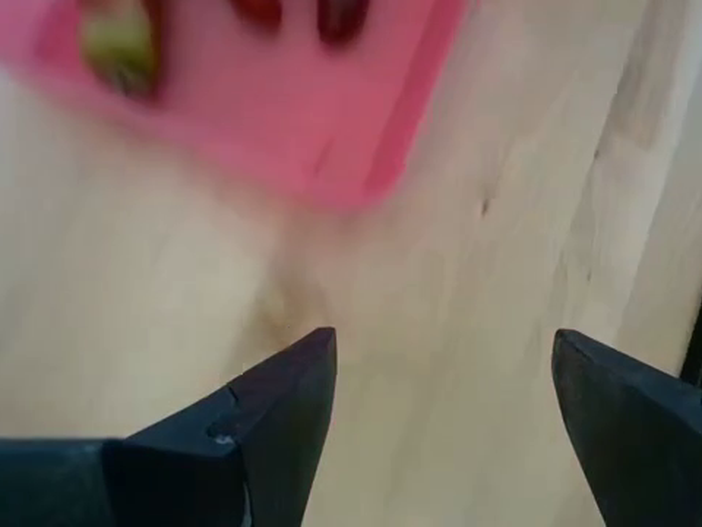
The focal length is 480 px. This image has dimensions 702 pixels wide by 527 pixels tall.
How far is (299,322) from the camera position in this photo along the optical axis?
0.237 m

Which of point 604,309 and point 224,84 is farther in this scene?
point 604,309

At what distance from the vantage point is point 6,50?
227mm

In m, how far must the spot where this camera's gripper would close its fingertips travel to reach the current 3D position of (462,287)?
0.146

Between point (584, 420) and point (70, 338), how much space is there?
224mm

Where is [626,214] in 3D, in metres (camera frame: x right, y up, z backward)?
(0.160, 0.029, -0.262)

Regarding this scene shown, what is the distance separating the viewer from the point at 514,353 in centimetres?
25.0

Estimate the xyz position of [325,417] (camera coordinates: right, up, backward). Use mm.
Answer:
(-5, -32, -99)

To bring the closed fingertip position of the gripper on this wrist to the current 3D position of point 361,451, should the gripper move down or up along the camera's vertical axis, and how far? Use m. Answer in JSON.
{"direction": "down", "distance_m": 0.075}

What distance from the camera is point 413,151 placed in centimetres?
24.8

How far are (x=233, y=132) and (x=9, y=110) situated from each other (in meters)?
0.099

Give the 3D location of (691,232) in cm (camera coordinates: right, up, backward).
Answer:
(20.4, 1.9, -26.8)

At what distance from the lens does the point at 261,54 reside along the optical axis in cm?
24.1

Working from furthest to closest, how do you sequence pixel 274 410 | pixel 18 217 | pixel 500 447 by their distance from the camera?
pixel 500 447
pixel 18 217
pixel 274 410

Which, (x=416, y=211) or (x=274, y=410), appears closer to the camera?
(x=274, y=410)

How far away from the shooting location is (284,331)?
0.774 feet

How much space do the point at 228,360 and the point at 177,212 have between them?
7.5cm

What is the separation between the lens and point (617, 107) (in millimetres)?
264

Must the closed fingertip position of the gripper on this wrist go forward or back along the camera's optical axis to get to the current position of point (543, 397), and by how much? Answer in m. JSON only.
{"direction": "back", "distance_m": 0.018}

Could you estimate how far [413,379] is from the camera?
0.243 m

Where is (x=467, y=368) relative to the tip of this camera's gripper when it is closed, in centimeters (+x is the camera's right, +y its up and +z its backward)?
(4.3, -3.5, -13.8)

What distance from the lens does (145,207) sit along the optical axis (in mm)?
231

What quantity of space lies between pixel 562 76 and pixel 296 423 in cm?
25.9

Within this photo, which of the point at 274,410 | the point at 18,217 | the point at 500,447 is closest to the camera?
the point at 274,410

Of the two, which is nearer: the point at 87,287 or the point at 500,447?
the point at 87,287

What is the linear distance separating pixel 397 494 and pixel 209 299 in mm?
136
